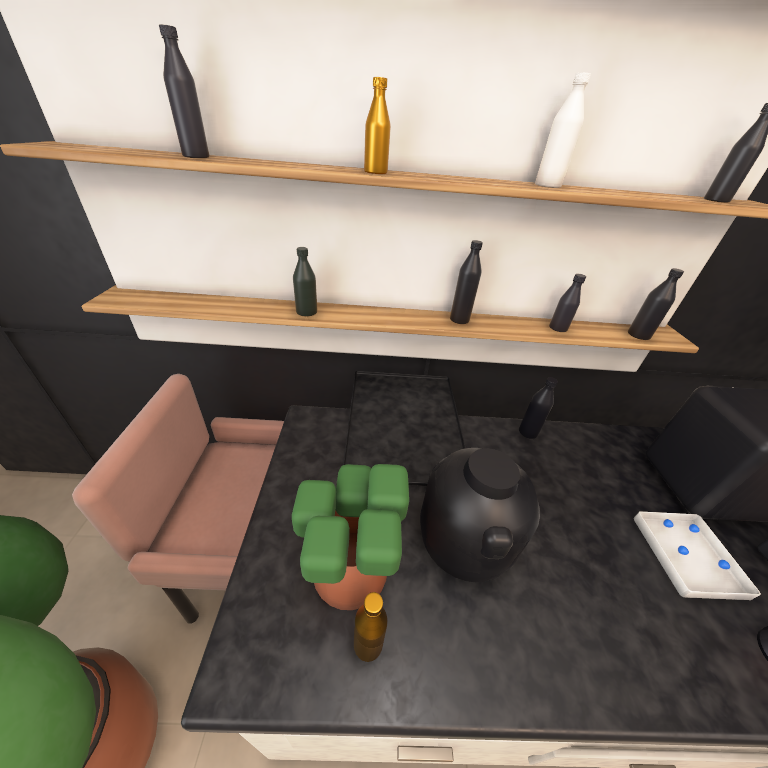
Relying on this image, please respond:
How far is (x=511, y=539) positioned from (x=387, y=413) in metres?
0.663

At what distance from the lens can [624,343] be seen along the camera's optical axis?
3.582 ft

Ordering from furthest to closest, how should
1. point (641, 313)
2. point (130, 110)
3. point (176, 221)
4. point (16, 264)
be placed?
point (16, 264) > point (641, 313) > point (176, 221) > point (130, 110)

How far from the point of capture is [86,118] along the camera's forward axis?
2.844 ft

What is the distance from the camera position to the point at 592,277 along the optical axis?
1.102 m

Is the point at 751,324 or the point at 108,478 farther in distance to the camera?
the point at 751,324

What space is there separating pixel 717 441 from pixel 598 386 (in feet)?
1.978

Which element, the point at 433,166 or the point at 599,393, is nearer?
the point at 433,166

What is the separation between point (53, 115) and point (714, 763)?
2355 mm

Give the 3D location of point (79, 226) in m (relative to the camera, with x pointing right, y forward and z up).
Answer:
(-1.005, 1.129, 0.520)

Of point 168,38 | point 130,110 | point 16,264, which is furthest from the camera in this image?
point 16,264

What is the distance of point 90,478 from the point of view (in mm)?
912

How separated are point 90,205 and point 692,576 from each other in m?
1.919

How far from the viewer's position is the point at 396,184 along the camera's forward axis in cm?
82.7

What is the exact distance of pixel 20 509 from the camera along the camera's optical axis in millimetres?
1753

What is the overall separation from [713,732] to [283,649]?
83.0 centimetres

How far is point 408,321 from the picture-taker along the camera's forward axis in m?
1.101

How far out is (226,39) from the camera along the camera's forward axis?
0.777m

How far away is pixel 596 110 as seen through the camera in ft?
2.776

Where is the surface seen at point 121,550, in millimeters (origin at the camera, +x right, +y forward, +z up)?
(-796, 1036, -505)

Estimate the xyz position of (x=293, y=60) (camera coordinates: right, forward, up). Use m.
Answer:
(-0.211, 0.797, 0.754)

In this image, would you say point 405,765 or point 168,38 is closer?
point 168,38

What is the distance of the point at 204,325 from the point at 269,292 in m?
0.288
